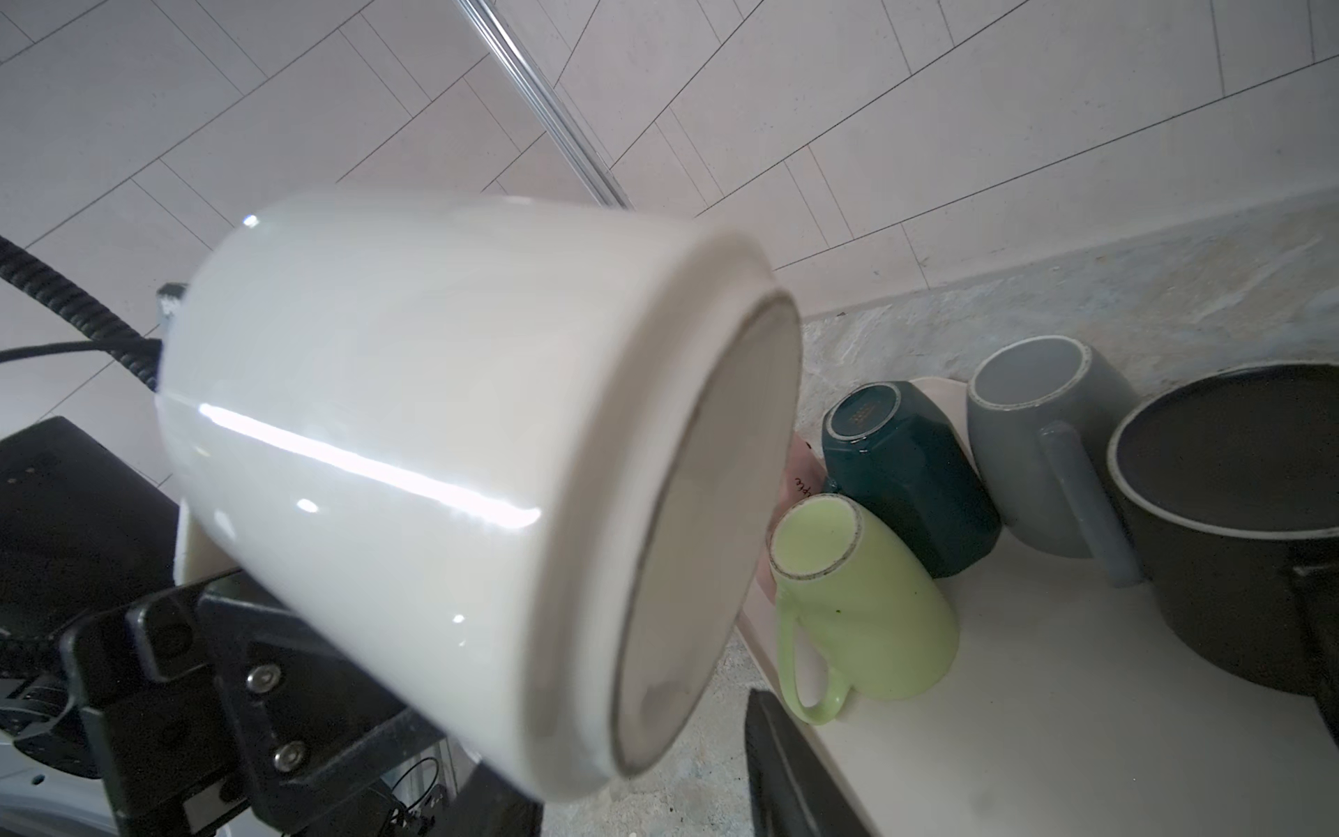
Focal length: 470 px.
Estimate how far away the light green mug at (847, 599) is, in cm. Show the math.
Physical size ~ 9.1 cm
Opposite edges: (776, 622), (929, 575)
Size in pixels = sqrt((929 - 776)**2 + (622 - 575)**2) = 160 px
Depth = focal length * physical size / size in pixels = 470 * 9.1 / 160 = 26.7 cm
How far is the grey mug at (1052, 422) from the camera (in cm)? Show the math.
Physical size ~ 11.6 cm
Opposite edges: (1050, 335), (1056, 554)
Size in pixels = sqrt((1056 - 1050)**2 + (554 - 335)**2) = 219 px
Depth = focal length * physical size / size in pixels = 470 * 11.6 / 219 = 24.9 cm
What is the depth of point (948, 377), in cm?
43.0
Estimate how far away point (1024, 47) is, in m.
0.374
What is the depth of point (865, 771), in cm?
26.9
